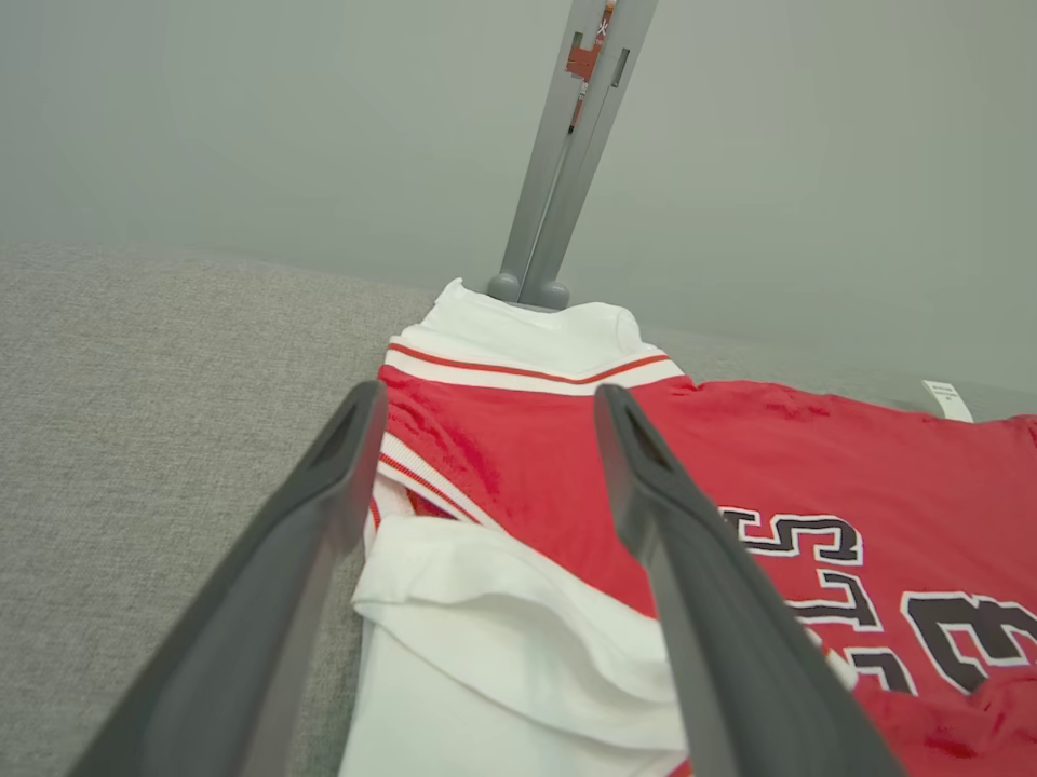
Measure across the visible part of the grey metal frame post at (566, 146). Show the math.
Actual size ≈ 7.2 cm
Opposite edges: (536, 137), (599, 156)
Apparent size = √((599 − 536)² + (156 − 137)²) = 66 px
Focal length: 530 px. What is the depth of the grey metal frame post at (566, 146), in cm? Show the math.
Depth = focal length × actual size / apparent size = 530 × 7.2 / 66 = 57.8 cm
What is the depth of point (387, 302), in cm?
31.4
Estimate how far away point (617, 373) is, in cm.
26.8
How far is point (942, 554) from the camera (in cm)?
22.6
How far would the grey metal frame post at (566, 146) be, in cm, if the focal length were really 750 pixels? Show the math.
Depth = focal length × actual size / apparent size = 750 × 7.2 / 66 = 81.8 cm
